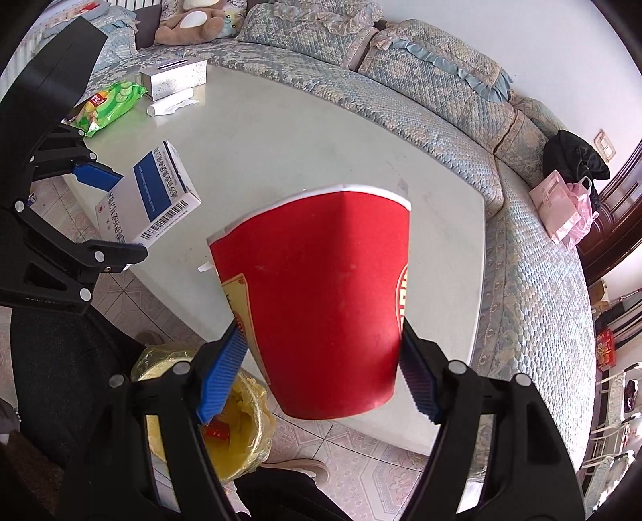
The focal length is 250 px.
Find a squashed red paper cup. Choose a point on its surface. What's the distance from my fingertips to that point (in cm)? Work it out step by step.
Where the fingertips would meet: at (323, 325), depth ≈ 12.9 cm
Squashed red paper cup: at (321, 296), depth ≈ 8.6 cm
Ahead = object depth - fingertip depth = 8.6 - 12.9 = -4.3 cm
Right of the fingertips ≈ -0.1 cm
Down from the fingertips ≈ -2.3 cm
Straight-line distance = √(ahead² + right² + down²) = √((-4.3)² + (-0.1)² + (-2.3)²) = 4.9 cm
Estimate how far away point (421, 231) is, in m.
0.440
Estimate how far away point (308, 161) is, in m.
0.458
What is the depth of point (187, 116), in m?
0.462
